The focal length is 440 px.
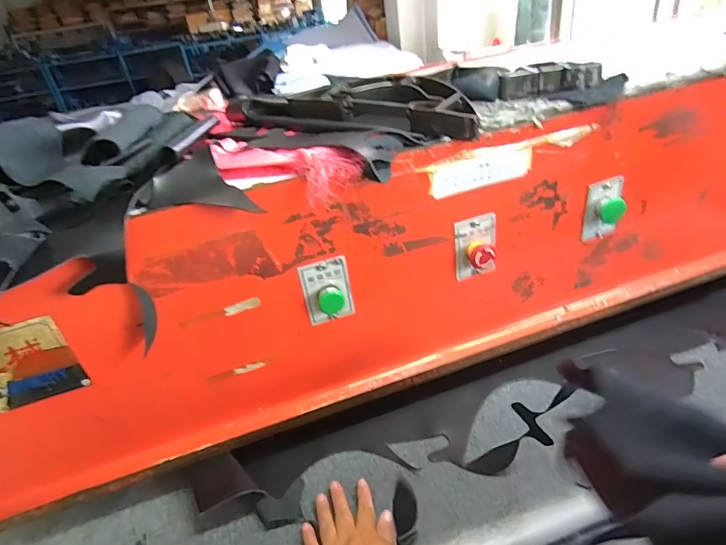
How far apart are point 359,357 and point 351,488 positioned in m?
0.19

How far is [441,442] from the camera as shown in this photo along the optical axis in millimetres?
629

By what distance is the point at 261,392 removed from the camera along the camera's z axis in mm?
623

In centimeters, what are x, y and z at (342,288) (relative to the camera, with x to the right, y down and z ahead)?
(-2.6, 2.0, 57.0)

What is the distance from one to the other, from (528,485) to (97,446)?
1.818 ft

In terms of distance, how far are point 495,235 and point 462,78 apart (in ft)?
0.78

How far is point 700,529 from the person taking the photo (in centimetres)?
31.8

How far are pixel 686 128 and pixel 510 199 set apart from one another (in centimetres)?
27.9

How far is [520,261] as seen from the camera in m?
0.65

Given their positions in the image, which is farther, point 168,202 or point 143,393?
point 143,393

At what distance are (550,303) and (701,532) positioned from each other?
1.383 feet

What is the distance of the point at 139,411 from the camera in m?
0.56

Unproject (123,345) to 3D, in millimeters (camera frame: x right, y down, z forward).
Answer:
(-278, 85, 512)

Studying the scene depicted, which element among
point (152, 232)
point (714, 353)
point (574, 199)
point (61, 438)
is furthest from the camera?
point (714, 353)

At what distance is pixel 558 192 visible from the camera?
609 mm

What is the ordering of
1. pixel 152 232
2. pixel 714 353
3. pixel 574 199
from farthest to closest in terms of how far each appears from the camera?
pixel 714 353 → pixel 574 199 → pixel 152 232

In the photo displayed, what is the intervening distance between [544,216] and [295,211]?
357 millimetres

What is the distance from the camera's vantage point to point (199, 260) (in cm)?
49.7

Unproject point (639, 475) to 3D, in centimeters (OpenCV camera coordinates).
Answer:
(22.6, 16.6, 35.7)

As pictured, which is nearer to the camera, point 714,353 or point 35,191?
point 35,191

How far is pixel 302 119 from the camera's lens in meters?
0.60

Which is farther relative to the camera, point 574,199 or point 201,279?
point 574,199

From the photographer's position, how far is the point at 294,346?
0.65 meters
